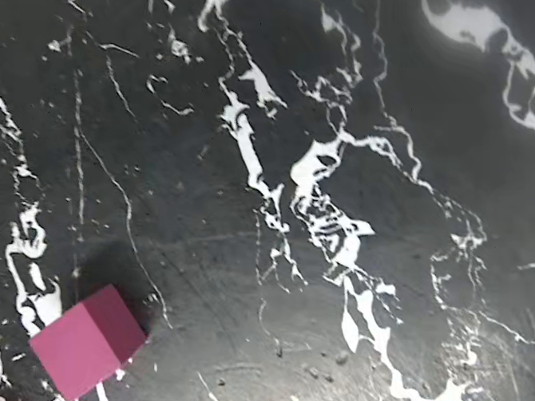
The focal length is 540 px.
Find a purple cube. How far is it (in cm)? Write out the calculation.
Location: (84, 347)
Endpoints: (67, 310), (111, 375)
Apparent size = √((111 − 67)² + (375 − 310)²) = 78 px
True size ≈ 3.0 cm
Depth = focal length × true size / apparent size = 540 × 3.0 / 78 = 20.8 cm
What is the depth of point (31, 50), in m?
0.239
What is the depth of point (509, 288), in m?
0.221
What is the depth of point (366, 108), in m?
0.223
